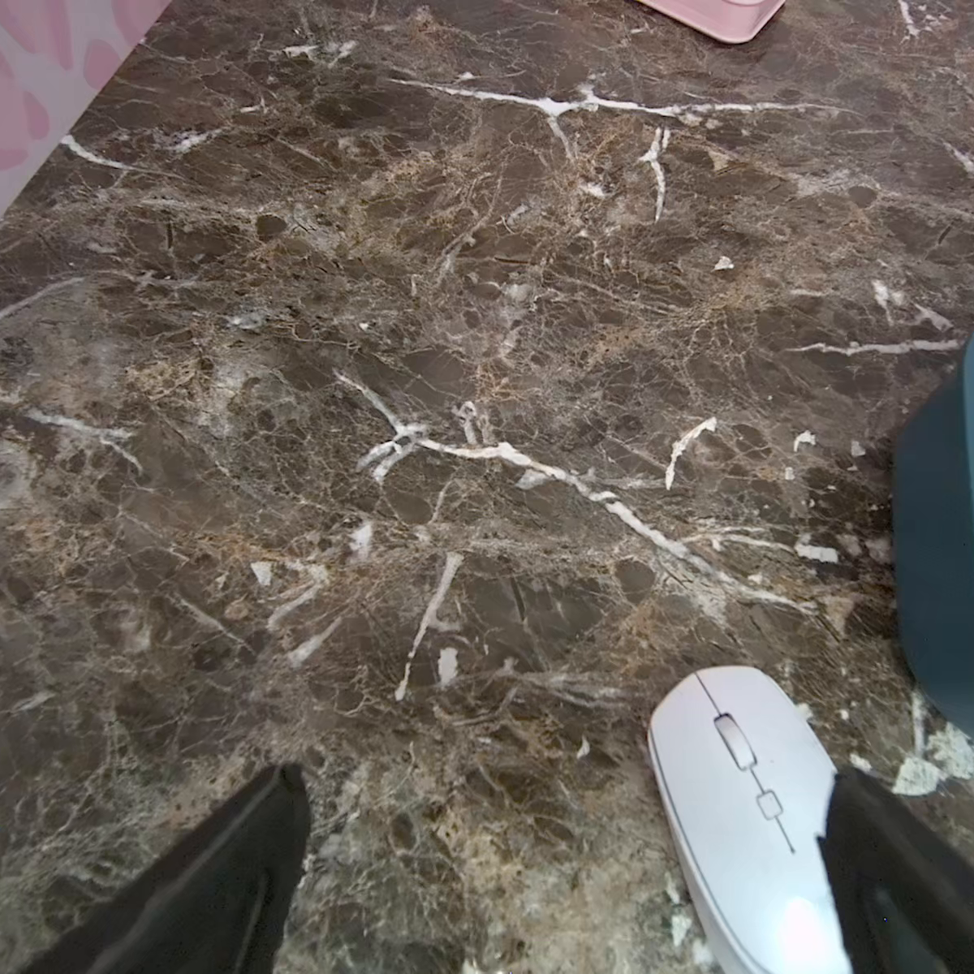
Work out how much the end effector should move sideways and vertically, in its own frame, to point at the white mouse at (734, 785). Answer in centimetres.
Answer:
right 5.5 cm; down 7.0 cm
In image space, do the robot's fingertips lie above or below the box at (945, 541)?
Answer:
below
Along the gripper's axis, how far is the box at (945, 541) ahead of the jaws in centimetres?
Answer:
approx. 9.3 cm
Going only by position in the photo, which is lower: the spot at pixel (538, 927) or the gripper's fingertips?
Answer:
the spot at pixel (538, 927)
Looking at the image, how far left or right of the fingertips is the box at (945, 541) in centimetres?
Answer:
right 13.0 cm
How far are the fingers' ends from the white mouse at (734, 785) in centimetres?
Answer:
approx. 10.4 cm
